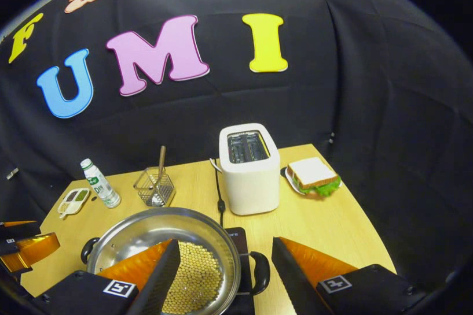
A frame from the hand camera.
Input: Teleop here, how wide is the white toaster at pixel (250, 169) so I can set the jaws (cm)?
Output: 11.9
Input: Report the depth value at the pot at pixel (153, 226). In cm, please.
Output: 32.5
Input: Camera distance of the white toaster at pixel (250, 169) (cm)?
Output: 36.3
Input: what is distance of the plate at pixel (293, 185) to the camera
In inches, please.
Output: 19.2
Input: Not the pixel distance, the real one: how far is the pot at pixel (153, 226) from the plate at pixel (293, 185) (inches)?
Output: 14.8
